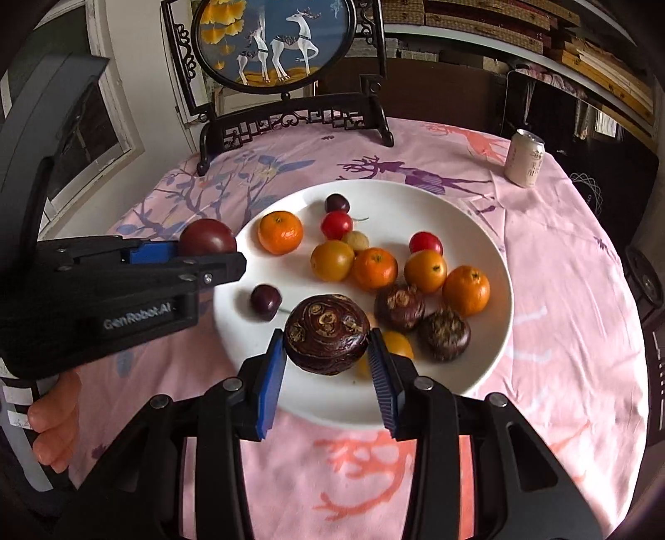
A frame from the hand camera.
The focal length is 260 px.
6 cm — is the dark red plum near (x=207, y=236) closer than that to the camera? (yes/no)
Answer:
No
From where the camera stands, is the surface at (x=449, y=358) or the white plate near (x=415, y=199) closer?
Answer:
surface at (x=449, y=358)
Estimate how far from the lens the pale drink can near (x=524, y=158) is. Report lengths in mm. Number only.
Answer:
288
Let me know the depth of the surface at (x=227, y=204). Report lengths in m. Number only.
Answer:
0.346
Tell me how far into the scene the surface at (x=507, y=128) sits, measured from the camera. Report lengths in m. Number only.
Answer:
0.743
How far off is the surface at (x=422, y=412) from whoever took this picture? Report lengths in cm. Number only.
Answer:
6.7
